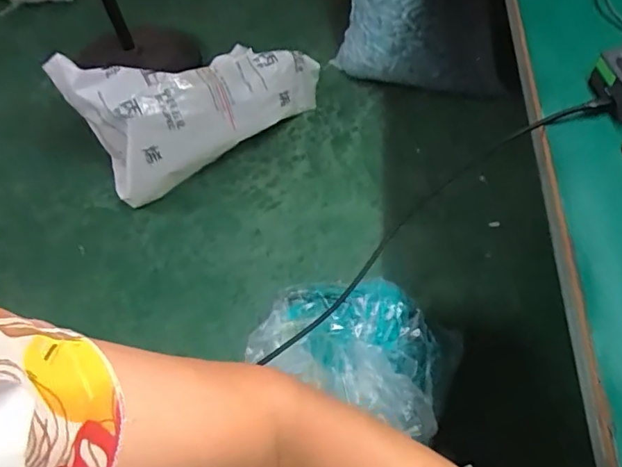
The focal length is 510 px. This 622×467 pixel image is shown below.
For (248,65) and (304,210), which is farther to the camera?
(248,65)

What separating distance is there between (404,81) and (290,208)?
0.547 metres

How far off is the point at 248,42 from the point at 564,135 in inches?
73.62

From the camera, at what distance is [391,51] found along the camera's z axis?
1551 mm

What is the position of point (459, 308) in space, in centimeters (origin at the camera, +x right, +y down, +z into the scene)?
(36.6, 18.5, 121.5)

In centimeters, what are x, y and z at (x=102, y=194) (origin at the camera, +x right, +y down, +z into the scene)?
(-62.5, -11.4, 161.8)

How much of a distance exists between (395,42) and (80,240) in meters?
1.109

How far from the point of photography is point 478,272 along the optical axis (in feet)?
3.996

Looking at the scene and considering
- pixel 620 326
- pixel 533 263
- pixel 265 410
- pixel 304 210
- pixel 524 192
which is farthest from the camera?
pixel 304 210

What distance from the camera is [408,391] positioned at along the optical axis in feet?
2.890

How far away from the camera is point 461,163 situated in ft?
4.885

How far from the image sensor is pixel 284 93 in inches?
63.45

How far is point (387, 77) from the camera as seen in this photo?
1.628m

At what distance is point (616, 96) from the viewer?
0.478 m

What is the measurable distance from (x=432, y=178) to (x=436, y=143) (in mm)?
106

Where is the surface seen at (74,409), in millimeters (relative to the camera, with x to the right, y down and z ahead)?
(-97, 73, 215)

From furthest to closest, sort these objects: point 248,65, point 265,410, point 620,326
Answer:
point 248,65 → point 620,326 → point 265,410

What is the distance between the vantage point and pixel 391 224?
134.8 centimetres

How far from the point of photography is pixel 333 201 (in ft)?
5.026

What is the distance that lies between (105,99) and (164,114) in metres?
0.169

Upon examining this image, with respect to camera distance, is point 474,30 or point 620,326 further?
point 474,30

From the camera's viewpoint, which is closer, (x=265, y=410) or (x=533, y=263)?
(x=265, y=410)

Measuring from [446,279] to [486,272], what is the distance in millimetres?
97
